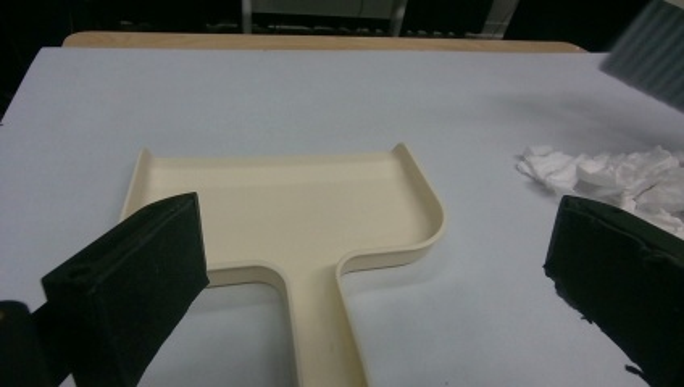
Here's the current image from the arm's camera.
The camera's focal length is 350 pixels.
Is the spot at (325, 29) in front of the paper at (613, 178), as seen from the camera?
No
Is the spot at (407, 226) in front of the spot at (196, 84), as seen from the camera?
Yes
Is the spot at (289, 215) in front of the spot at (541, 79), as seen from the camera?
Yes
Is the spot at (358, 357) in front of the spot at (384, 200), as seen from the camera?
Yes
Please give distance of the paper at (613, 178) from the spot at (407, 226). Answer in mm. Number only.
167
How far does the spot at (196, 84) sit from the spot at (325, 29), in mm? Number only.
1920
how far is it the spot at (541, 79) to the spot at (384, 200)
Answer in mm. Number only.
341
